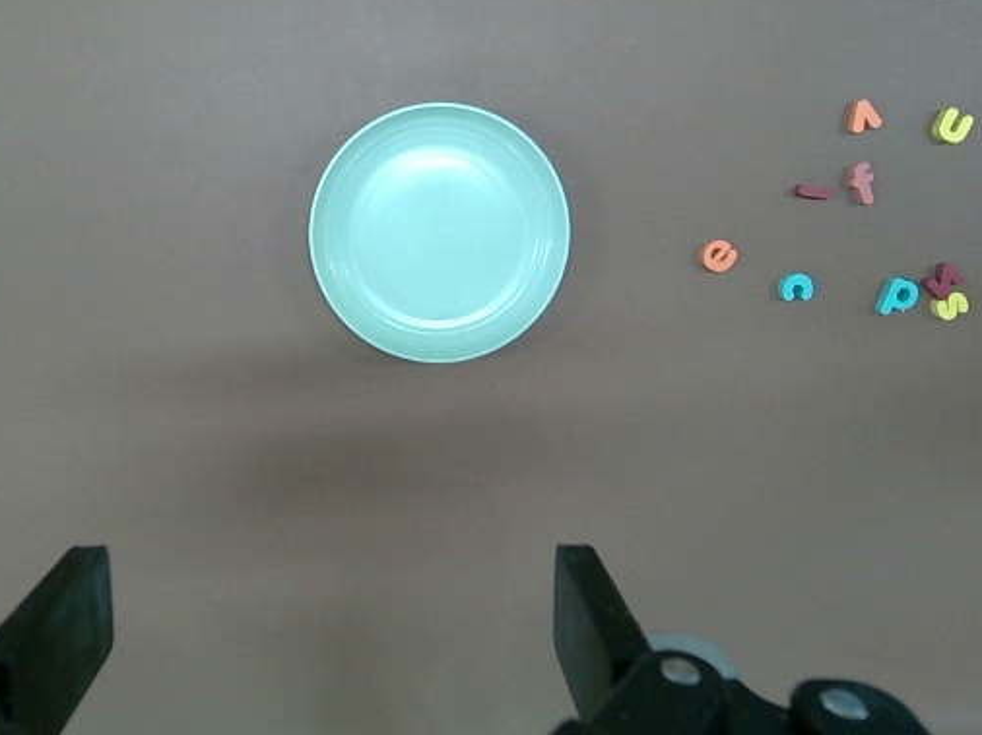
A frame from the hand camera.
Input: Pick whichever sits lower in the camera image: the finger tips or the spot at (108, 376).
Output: the finger tips
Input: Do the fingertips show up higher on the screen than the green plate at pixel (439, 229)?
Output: no
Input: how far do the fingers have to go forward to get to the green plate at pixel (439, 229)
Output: about 17.1 inches
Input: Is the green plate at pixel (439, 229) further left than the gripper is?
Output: no
